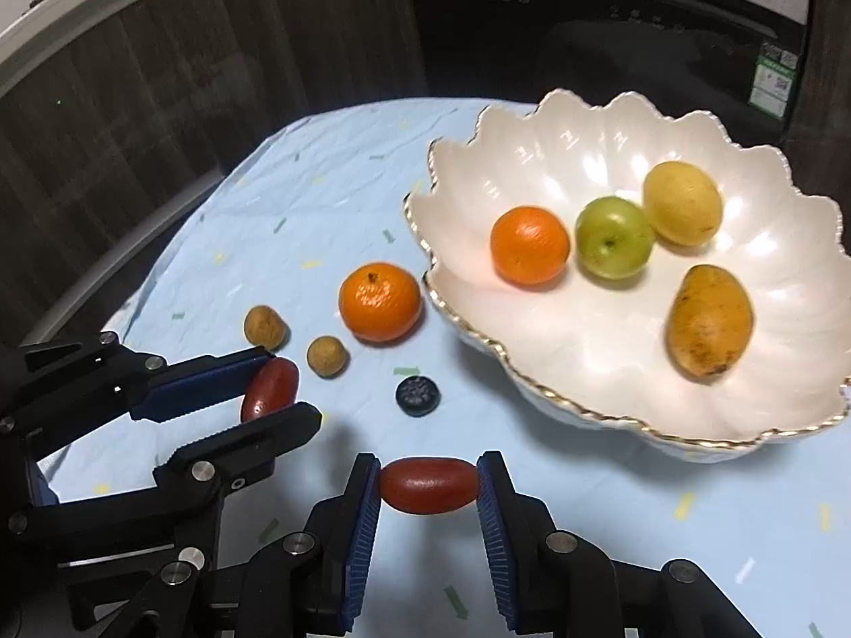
Query: Quick check: width of the blueberry, in mm?
Result: about 22 mm
Query: Looking at this photo, what's the depth of the yellowish fruit near (681, 197), in mm?
Result: about 203 mm
